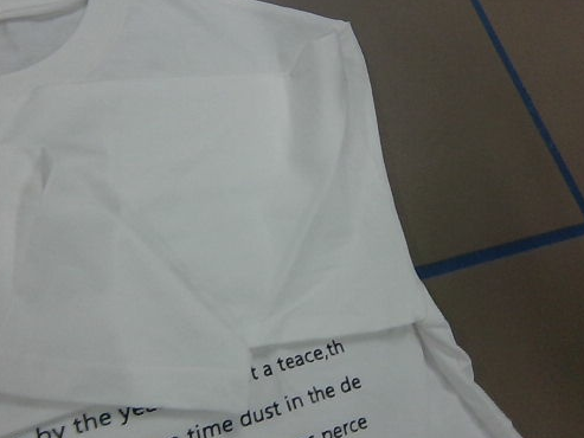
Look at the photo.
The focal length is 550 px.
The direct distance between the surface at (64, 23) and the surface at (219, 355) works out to 9.3 in.
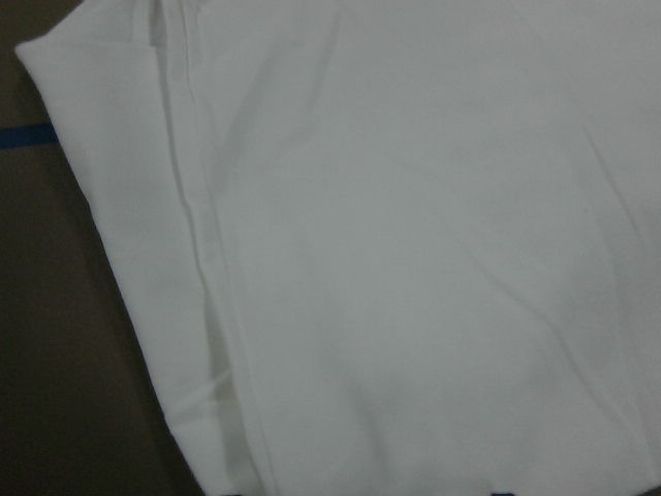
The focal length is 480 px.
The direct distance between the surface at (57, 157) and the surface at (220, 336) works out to 4.5 in.
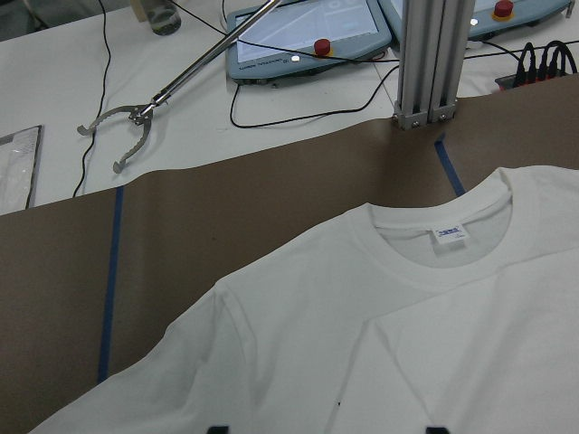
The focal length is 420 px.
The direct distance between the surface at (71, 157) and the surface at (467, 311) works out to 27.4 in.
